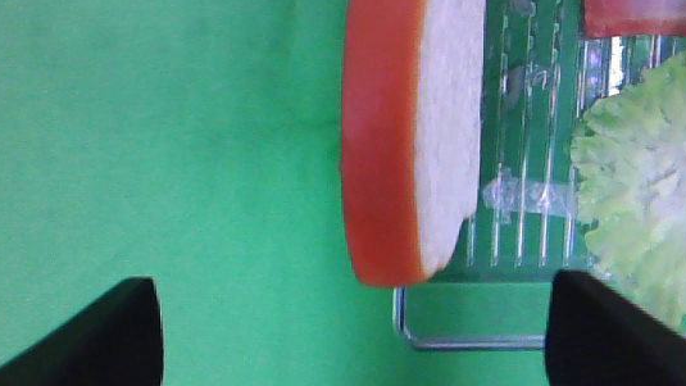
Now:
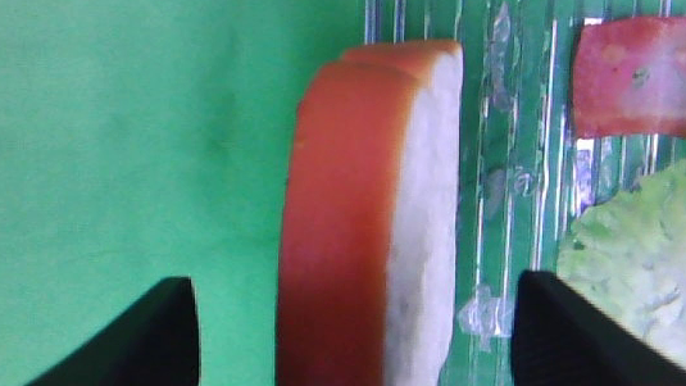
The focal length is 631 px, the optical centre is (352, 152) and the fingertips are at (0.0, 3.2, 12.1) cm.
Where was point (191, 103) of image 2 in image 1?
[260, 9]
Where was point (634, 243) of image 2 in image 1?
[638, 128]
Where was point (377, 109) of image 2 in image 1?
out of view
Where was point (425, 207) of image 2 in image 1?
[450, 40]
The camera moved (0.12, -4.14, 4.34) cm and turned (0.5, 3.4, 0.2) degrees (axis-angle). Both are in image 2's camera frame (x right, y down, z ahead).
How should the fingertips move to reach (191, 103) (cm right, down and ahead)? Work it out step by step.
Same point in image 1: (260, 9)
Lens distortion: small
Without the rotation = (260, 9) rotated by (-0.5, -3.4, -0.2) degrees = (221, 14)
Shift in y = 14 - 103 = -89 px
Pixels from centre = 14 - 152 = -138 px
Depth = (focal length · move down - pixels from centre · move ahead) / shift = (631 · (-4.14) - (-138) · 4.34) / (-89) = (-2612.34 - (-598.92)) / (-89) = -2013.42 / (-89) = 22.6 cm
Right of the camera = (x - centre x) · depth / focal length = (191 - 352) · 22.6 / 631 = -5.8 cm
Down from the camera = (y - centre y) · depth / focal length = (103 - 152) · 22.6 / 631 = -1.8 cm
Offset = (right, down, depth) - fingertips = (-5.8, -1.8, 22.6) - (0.0, 3.2, 12.1) = (-5.8, -5.0, 10.5) cm
Between the fingers? no
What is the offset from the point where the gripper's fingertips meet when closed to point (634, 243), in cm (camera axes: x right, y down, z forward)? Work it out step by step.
Same point in image 1: (638, 128)
Lens distortion: small
Without the rotation = (638, 128) rotated by (-0.5, -3.4, -0.2) degrees = (594, 133)
Shift in y = 133 - 243 = -110 px
Pixels from centre = 133 - 152 = -19 px
Depth = (focal length · move down - pixels from centre · move ahead) / shift = (631 · (-4.14) - (-19) · 4.34) / (-110) = (-2612.34 - (-82.46)) / (-110) = -2529.88 / (-110) = 23.0 cm
Right of the camera = (x - centre x) · depth / focal length = (634 - 352) · 23.0 / 631 = 10.3 cm
Down from the camera = (y - centre y) · depth / focal length = (243 - 152) · 23.0 / 631 = 3.3 cm
Offset = (right, down, depth) - fingertips = (10.3, 3.3, 23.0) - (0.0, 3.2, 12.1) = (10.3, 0.1, 10.9) cm
Between the fingers? no
